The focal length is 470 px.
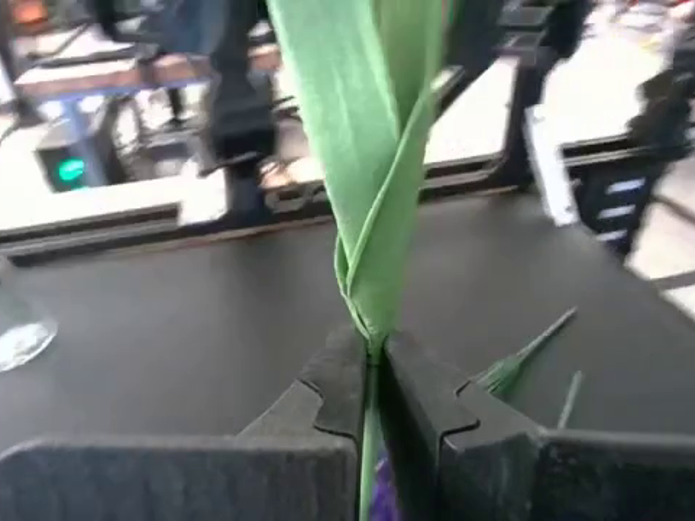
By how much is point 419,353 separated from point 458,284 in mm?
410

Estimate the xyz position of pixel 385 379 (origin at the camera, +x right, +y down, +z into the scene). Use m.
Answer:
(0.007, 0.022, 0.086)

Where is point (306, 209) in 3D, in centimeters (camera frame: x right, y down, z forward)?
(-5.3, -6.5, 59.4)

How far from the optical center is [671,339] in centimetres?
41.7

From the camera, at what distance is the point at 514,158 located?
62.9cm

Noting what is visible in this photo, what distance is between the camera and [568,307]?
0.453m

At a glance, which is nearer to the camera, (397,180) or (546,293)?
(397,180)

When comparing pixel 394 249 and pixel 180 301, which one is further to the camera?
pixel 180 301

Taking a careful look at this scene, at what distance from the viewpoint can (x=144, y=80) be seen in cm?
142.6

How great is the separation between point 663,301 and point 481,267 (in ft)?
0.558

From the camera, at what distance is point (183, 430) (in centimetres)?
35.2

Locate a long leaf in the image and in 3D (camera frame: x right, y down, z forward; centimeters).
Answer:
(361,130), at (0.3, -2.5, 9.2)

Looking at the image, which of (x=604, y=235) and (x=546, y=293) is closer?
(x=546, y=293)

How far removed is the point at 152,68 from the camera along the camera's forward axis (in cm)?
141.0

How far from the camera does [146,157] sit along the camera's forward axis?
2164mm

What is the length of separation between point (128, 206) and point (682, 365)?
0.632 meters

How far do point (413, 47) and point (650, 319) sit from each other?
0.447 metres

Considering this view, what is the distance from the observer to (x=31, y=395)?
15.03 inches
